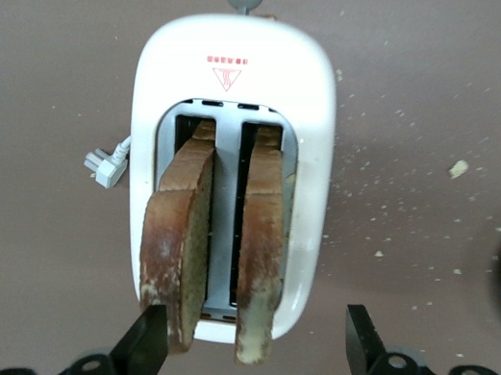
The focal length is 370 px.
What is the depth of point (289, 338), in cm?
44.4
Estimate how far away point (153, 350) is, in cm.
13.9
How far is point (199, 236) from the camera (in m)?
0.21
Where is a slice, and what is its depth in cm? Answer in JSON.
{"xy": [175, 228], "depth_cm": 17.0}
